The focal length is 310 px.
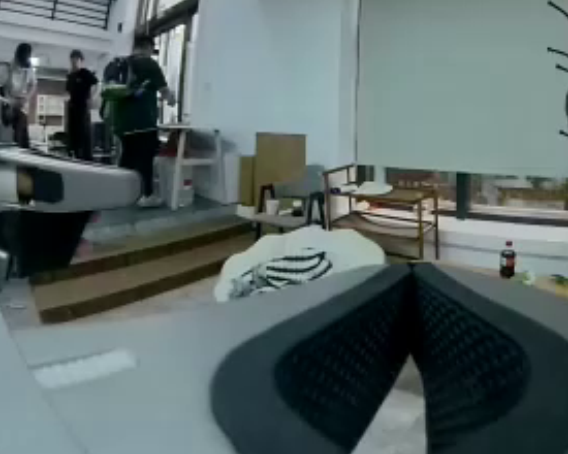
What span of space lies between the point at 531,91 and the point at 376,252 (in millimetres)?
1319

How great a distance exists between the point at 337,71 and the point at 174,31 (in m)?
3.658

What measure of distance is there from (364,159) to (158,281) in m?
1.630

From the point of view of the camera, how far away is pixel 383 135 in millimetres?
2139

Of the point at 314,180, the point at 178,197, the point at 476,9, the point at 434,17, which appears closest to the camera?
the point at 476,9

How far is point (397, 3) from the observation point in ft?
5.708

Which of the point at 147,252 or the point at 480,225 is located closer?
the point at 480,225

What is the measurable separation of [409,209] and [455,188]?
1.251 ft

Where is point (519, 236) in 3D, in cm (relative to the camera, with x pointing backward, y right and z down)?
(-152.4, 131.2, 15.2)

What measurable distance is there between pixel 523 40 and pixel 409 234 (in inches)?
54.19

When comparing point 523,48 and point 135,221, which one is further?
point 135,221

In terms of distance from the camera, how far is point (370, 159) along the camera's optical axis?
7.484ft

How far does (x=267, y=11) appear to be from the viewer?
2.471 metres

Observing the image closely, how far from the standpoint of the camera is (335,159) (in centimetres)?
230.4

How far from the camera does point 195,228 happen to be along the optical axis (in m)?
2.761

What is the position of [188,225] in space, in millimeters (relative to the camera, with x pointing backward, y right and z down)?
(-2790, -770, 11)

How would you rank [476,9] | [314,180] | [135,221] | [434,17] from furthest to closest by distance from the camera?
[135,221] → [314,180] → [434,17] → [476,9]

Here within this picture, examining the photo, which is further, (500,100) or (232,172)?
(232,172)

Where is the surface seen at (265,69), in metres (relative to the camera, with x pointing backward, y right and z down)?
(-2.630, -0.237, -1.344)

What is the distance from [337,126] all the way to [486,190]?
1.170 meters

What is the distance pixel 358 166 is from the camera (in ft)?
7.945

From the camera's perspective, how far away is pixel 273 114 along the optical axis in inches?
104.93

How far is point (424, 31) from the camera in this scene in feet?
5.462
